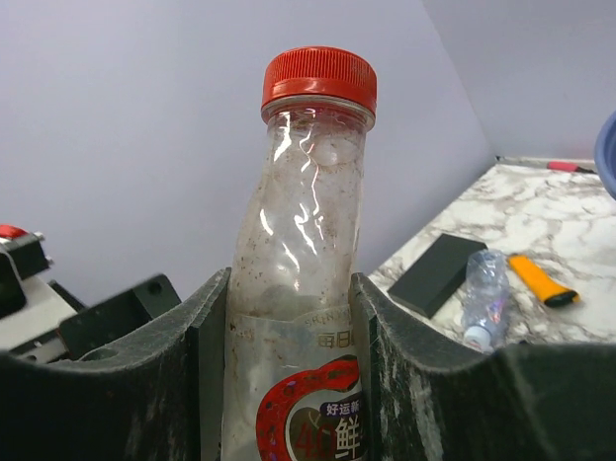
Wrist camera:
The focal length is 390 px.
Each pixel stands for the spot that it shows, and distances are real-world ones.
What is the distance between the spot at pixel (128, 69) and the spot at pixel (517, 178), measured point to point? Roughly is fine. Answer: approx. 74 centimetres
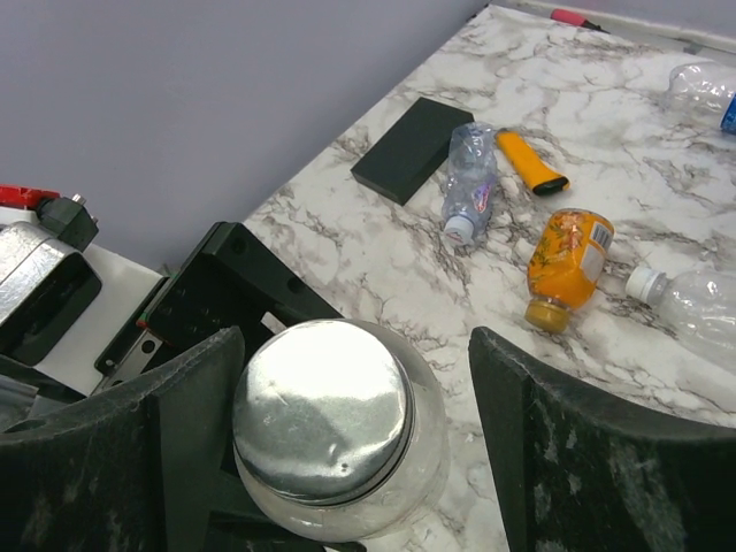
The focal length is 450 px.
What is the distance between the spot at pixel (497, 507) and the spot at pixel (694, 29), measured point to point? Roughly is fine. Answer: approx. 64 centimetres
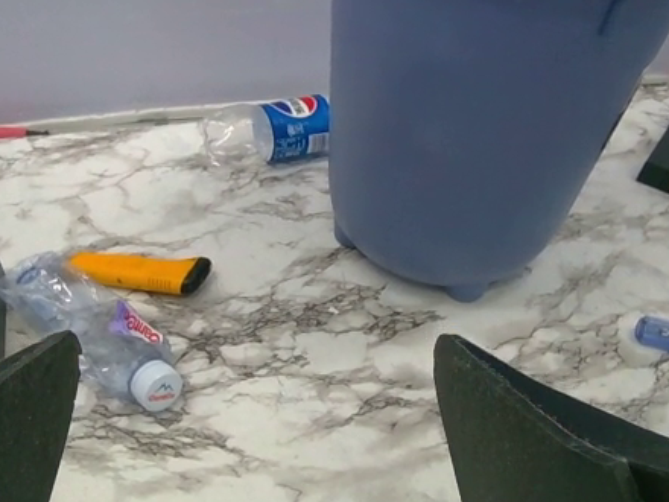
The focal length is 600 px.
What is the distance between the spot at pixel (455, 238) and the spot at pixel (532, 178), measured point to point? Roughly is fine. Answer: approx. 7 centimetres
